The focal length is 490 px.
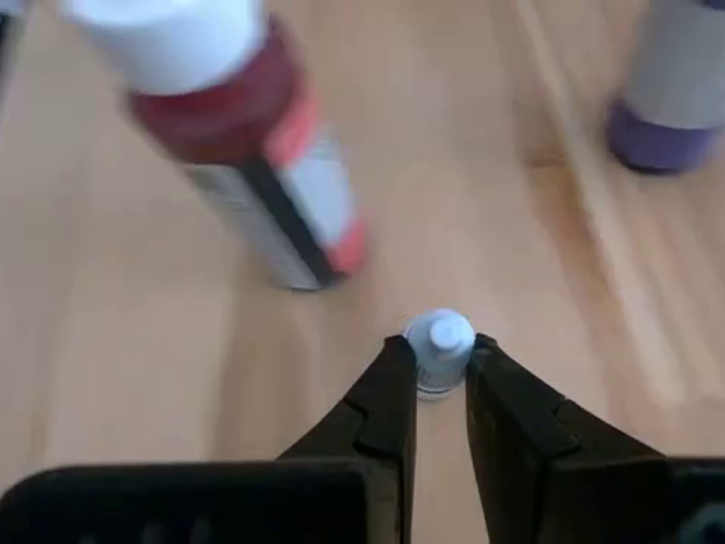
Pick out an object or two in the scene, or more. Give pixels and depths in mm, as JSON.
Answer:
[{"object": "small bottle", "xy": [438, 345], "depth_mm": 95}]

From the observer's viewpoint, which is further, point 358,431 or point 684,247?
point 684,247

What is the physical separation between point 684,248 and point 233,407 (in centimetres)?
13.4

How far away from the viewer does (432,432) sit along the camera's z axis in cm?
12.5

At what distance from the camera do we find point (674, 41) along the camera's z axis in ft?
0.357

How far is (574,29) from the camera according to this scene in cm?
17.3

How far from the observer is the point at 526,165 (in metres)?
0.153

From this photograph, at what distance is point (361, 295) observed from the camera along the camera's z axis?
0.471ft

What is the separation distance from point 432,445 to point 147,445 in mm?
76

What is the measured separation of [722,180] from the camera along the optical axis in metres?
0.139

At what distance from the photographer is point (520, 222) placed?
14.6 centimetres

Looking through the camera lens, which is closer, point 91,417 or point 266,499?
point 266,499

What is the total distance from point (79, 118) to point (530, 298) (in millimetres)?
181

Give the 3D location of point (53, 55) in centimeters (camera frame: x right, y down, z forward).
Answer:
(-13.0, -9.1, 21.5)

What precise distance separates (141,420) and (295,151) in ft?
0.284

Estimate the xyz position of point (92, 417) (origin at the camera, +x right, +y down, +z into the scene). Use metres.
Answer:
(-0.075, 0.041, 0.141)

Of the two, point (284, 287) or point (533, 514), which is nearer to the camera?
point (533, 514)

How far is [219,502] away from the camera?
0.036 meters
